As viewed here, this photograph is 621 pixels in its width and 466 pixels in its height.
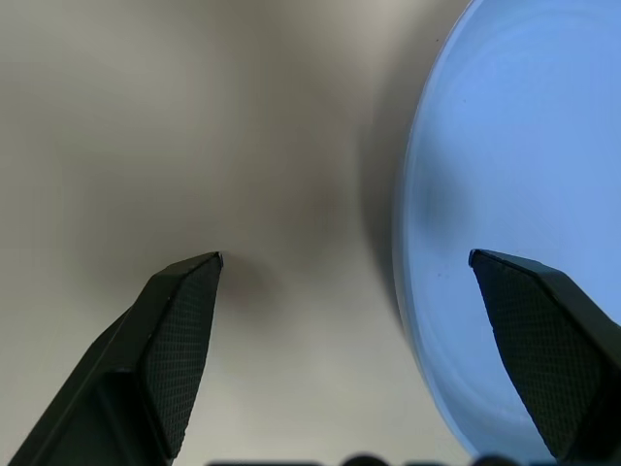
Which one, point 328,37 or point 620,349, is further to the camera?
point 328,37

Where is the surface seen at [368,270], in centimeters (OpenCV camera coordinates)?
(2.0, 1.2, 12.1)

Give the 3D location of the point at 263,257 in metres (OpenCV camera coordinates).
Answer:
(-0.012, 0.007, 0.108)

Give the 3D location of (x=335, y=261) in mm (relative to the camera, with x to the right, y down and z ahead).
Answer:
(9, 9, 116)

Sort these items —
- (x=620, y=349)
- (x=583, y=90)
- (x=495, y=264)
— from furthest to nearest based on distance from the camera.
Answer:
(x=583, y=90) > (x=495, y=264) > (x=620, y=349)

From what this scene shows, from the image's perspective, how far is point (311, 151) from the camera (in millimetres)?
113

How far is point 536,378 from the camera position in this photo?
76mm

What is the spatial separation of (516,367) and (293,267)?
0.197 ft

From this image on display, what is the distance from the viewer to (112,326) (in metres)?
0.068

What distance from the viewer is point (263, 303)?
107 millimetres

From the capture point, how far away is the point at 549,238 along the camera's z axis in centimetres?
13.3

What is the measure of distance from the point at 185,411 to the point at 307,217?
0.195 ft

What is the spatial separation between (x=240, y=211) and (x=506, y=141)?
0.305ft

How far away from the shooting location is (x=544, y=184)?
135 mm

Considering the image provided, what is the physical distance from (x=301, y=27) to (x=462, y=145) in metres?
0.060

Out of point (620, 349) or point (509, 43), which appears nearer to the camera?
point (620, 349)

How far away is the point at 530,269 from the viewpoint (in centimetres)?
7.9

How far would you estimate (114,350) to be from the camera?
61 millimetres

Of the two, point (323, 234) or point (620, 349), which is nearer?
point (620, 349)

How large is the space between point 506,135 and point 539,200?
26 millimetres

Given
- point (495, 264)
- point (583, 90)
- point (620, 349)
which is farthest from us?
point (583, 90)

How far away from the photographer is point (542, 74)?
0.428 feet

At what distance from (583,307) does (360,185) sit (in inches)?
2.67
